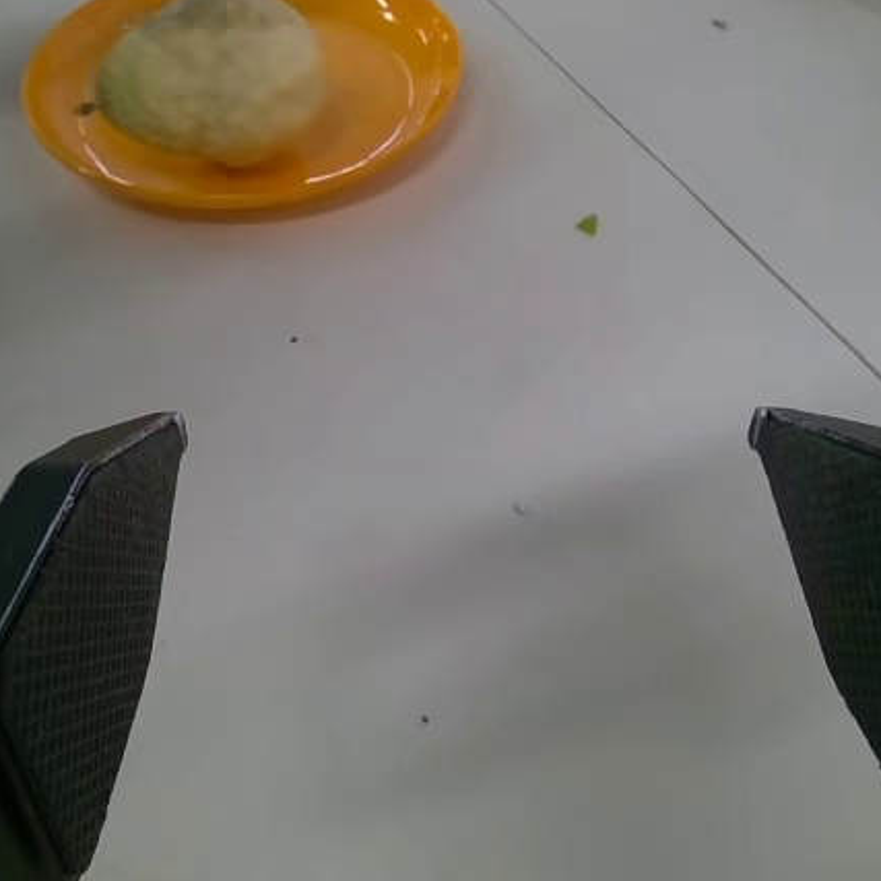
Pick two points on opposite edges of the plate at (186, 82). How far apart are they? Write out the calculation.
Real size: about 19.4 cm
Endpoints: (23, 82), (459, 82)
Size in the image = 459 - 23 = 436 px
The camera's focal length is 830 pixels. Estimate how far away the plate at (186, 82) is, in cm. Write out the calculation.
Depth = focal length * real size / size in the image = 830 * 19.4 / 436 = 36.9 cm
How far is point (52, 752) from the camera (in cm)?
6.5
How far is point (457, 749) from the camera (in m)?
0.195
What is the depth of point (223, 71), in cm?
31.4
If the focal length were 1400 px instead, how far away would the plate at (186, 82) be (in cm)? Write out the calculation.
Depth = focal length * real size / size in the image = 1400 * 19.4 / 436 = 62.3 cm
